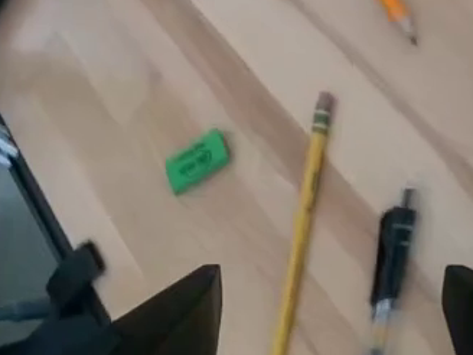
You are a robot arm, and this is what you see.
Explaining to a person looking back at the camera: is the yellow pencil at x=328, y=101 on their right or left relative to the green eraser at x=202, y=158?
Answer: left
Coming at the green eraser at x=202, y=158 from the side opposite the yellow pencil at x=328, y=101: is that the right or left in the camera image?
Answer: left
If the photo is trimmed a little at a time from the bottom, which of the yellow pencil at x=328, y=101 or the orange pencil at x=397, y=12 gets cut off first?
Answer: the yellow pencil
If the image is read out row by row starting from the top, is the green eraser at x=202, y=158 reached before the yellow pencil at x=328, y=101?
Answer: no
